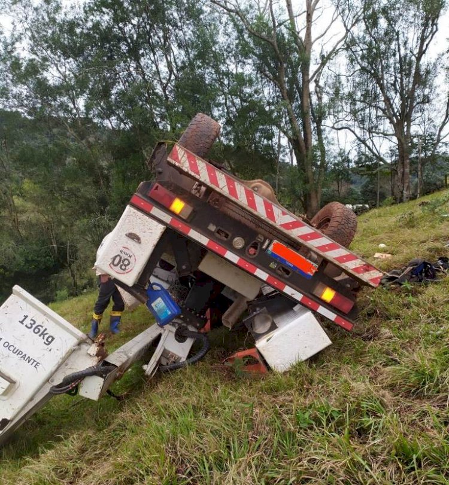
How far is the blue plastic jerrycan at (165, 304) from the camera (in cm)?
265.2
